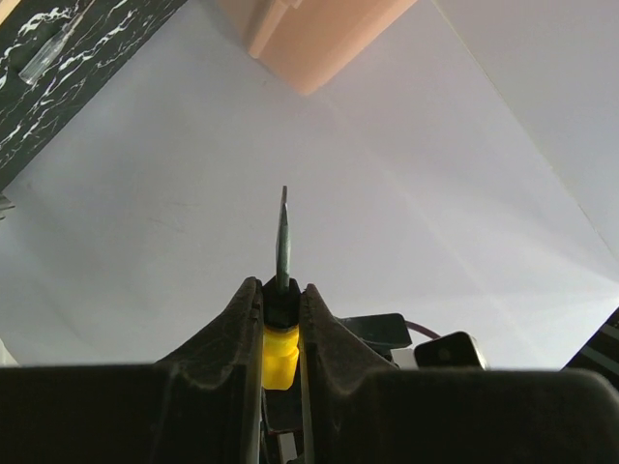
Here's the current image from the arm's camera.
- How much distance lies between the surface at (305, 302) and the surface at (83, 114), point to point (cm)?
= 67.5
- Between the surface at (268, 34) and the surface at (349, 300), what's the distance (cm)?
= 47.9
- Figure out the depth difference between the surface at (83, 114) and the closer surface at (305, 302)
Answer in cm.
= 53.2
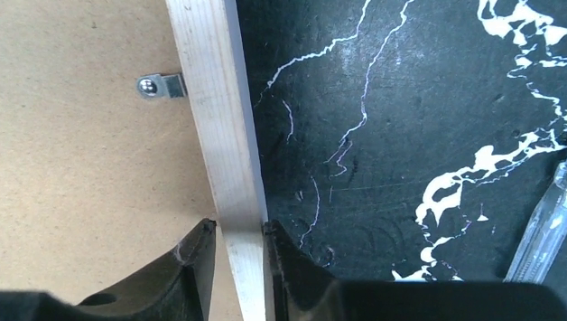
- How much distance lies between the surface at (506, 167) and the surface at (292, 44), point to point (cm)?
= 9.5
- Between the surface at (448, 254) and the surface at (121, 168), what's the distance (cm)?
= 14.5
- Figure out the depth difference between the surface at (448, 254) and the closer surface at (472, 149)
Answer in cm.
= 3.1
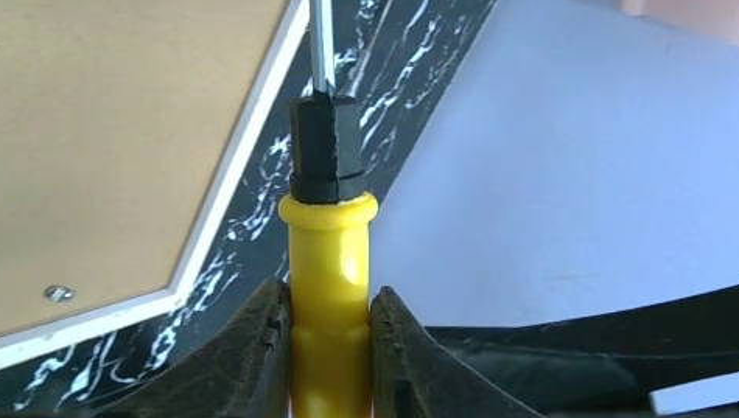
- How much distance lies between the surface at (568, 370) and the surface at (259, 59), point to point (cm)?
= 25.8
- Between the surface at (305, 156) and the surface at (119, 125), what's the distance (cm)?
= 22.8
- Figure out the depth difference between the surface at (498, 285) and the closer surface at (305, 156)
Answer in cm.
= 63.0
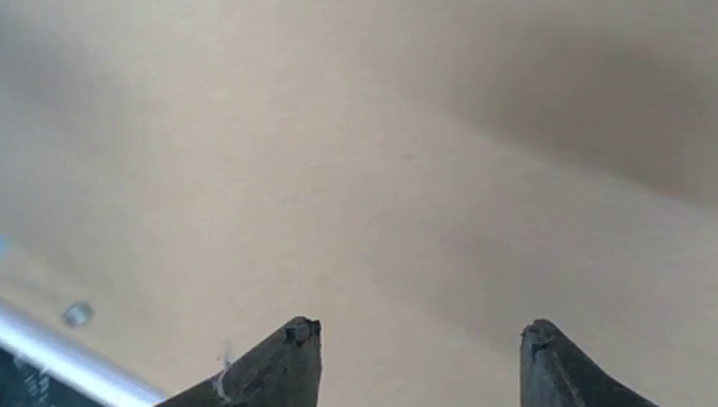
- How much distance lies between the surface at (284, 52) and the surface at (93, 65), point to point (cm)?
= 8.4
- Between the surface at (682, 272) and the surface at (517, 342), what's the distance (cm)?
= 5.8
